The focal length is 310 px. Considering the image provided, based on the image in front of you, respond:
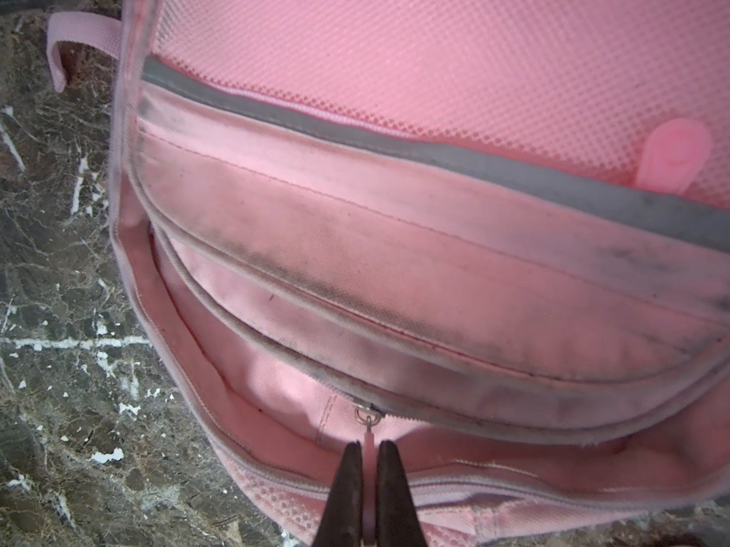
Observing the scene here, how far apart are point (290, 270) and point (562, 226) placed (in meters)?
0.09

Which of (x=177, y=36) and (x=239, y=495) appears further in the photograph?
(x=239, y=495)

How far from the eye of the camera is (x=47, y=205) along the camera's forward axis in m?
0.23

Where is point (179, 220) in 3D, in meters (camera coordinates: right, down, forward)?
(-0.076, -0.020, 0.126)

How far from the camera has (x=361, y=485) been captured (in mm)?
71

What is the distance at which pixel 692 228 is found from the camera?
0.09 m

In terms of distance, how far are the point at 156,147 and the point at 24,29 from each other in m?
0.21

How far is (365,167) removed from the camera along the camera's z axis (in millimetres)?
107

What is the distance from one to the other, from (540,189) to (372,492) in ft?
0.30

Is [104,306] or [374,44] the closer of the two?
[374,44]

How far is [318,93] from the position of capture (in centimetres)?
11.0

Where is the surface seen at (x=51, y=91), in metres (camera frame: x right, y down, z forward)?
(-0.221, -0.121, 0.222)

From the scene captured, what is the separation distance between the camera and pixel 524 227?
0.10m

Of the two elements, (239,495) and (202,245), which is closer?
(202,245)

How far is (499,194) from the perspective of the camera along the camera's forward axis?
0.321 feet

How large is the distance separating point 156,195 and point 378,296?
0.339 ft

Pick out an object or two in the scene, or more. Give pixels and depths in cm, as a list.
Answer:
- small metal slider (367, 416): 12.2 cm

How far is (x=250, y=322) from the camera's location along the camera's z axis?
0.13m
